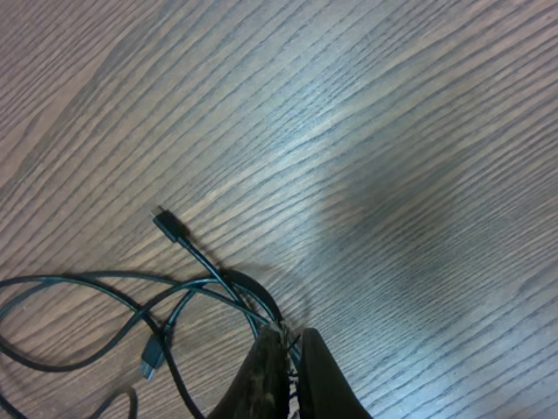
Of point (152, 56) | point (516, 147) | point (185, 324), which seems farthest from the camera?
point (185, 324)

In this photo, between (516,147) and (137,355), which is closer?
(516,147)

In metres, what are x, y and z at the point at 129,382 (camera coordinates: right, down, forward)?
(-0.117, 0.136, 0.301)

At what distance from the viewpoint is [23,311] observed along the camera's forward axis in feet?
1.01

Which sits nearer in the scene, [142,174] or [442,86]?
[442,86]

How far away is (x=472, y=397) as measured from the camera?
25.1cm

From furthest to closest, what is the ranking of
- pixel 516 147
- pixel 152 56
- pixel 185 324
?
pixel 185 324
pixel 152 56
pixel 516 147

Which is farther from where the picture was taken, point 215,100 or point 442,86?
point 215,100

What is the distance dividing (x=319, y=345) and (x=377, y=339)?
196mm

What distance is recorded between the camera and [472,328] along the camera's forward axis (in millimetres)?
244

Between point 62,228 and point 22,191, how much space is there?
0.04m

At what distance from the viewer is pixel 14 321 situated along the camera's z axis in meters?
0.31

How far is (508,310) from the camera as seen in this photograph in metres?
0.24

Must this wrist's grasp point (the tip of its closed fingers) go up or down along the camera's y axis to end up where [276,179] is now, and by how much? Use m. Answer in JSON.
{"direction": "up", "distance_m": 0.054}

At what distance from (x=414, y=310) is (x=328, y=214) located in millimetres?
87

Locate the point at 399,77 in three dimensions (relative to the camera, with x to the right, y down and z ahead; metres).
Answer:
(0.075, -0.082, 0.229)

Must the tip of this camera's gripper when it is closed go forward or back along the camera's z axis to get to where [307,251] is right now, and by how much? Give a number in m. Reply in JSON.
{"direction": "forward", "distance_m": 0.163}

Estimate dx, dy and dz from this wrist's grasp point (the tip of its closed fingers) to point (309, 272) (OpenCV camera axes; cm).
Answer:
(1.7, 0.9, 16.5)

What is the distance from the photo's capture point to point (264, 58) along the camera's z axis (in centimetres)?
24.3

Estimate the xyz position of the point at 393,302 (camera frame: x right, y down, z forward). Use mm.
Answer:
(78, 63, 252)

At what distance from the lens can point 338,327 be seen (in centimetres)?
26.2

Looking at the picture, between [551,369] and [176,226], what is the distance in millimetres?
272

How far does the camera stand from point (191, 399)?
0.29 m

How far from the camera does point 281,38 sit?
23.9 cm

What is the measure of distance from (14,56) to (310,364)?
0.31 m

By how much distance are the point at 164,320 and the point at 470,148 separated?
24.5 cm

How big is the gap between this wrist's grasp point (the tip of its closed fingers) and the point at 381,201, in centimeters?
16.5
